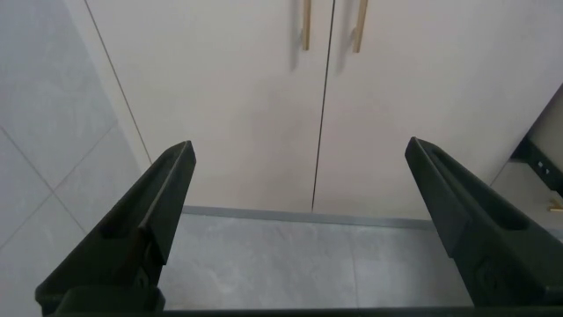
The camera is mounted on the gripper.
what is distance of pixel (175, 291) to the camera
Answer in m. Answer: Approx. 0.737 m.
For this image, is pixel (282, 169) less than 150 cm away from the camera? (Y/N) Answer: Y.
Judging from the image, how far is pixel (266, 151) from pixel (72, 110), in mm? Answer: Approx. 371 mm.
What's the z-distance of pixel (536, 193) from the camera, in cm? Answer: Approx. 64.0 cm.
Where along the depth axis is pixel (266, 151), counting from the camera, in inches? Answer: Approx. 25.3 in.
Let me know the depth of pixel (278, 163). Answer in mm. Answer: Approx. 663 mm.
